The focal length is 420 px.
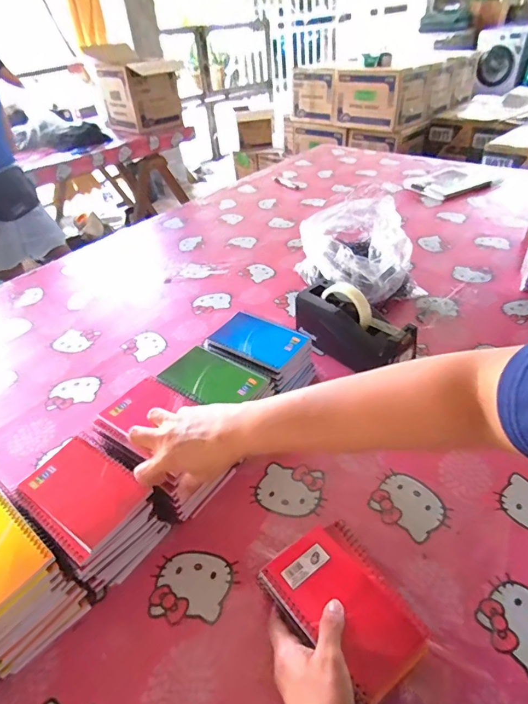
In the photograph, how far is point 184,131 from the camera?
222.0cm

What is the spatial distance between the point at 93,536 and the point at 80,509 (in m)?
0.036

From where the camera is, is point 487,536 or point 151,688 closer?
point 151,688

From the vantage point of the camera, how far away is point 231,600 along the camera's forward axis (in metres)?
0.437

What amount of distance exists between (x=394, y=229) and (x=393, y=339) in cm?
24.9

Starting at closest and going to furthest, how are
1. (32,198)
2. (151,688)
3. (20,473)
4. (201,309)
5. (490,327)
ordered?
(151,688)
(20,473)
(490,327)
(201,309)
(32,198)

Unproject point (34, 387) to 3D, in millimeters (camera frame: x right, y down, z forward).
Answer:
(-386, 59, 706)

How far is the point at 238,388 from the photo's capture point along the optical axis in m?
0.546

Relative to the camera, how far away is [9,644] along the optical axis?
0.390 m

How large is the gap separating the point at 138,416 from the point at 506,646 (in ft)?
1.464

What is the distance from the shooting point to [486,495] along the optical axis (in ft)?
1.666

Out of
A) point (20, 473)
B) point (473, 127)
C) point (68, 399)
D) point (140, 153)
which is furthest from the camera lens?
point (473, 127)

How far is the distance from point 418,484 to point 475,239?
0.726 meters

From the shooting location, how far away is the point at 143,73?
6.438 feet

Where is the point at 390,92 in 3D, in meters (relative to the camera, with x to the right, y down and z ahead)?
(0.663, -1.355, 2.176)

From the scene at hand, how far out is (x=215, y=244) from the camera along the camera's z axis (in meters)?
1.097

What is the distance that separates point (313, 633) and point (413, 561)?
0.497 ft

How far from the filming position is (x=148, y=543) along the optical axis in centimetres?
48.3

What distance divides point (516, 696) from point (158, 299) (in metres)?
0.802

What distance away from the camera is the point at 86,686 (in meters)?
0.391

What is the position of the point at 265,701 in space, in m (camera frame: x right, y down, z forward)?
(0.002, 0.309, 0.372)

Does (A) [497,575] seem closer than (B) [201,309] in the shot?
Yes

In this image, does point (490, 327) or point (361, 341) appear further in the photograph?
point (490, 327)
